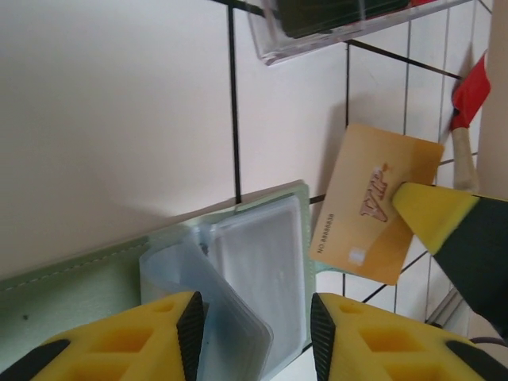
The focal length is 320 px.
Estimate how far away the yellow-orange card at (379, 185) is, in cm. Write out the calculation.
Actual size ≈ 8.6 cm
Opposite edges: (352, 274), (396, 134)
Size in the image = √((396 − 352)² + (274 − 134)²) = 147 px
Distance = focal length × actual size ÷ size in the image = 320 × 8.6 ÷ 147 = 18.7 cm
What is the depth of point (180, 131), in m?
0.128
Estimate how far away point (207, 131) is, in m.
0.137
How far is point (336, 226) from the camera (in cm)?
19.0
